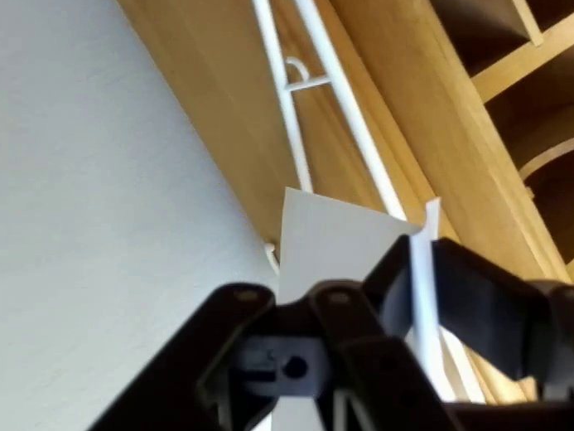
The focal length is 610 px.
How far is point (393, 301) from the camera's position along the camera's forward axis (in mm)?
125

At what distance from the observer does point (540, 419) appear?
3.61 inches

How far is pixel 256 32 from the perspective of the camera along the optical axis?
0.977 feet

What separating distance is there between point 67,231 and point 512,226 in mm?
338

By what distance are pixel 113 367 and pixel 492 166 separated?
13.58 inches

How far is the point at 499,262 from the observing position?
1.085 feet

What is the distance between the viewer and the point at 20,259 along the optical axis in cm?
47.6

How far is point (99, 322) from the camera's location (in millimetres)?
496

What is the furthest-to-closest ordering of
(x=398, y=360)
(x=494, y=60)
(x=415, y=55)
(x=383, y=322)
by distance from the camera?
(x=494, y=60) > (x=415, y=55) > (x=383, y=322) > (x=398, y=360)

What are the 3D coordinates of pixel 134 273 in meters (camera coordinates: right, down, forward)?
(-0.124, 0.047, 0.504)

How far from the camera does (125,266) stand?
1.648 ft

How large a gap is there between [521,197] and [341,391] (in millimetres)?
242

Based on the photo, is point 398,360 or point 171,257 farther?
point 171,257

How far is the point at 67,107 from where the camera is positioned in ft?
1.593

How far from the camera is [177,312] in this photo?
51.8cm

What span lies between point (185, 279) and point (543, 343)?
0.439 m

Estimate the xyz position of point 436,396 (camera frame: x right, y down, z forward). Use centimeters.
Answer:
(2.2, 2.7, 8.9)

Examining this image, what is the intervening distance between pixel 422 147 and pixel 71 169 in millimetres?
296

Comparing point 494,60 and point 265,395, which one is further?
point 494,60

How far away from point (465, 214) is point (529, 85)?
9.32 inches

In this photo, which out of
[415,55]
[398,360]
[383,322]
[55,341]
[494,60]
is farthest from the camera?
[55,341]

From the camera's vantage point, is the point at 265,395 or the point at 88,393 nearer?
the point at 265,395

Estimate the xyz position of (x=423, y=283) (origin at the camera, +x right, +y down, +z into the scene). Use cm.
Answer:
(3.1, 1.5, 13.5)
